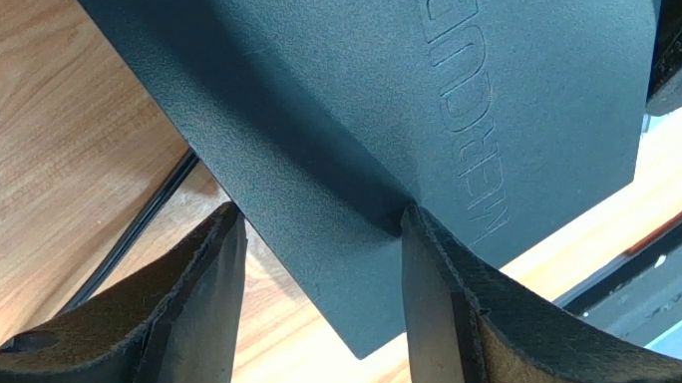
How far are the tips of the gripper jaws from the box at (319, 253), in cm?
Looks like 0.8cm.
